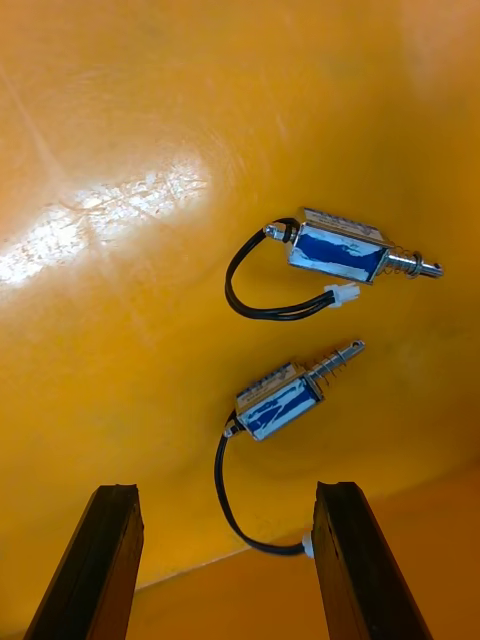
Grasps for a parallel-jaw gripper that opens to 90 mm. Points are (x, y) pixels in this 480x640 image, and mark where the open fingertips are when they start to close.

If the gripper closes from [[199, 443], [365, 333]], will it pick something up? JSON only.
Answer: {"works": true}

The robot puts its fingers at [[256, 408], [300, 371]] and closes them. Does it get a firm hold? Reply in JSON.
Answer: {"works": false, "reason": "too_narrow"}

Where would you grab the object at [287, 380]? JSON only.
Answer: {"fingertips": [[250, 355], [308, 426]]}

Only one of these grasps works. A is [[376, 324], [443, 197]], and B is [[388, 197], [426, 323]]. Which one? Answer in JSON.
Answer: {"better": "A", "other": "slips"}

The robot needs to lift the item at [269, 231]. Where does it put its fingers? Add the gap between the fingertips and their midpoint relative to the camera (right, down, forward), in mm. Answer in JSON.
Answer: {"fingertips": [[237, 215], [449, 291]], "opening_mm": 81, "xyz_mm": [41, -19, 136]}

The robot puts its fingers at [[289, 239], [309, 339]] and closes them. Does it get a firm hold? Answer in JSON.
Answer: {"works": true}

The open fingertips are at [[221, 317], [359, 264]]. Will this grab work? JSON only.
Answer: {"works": true}

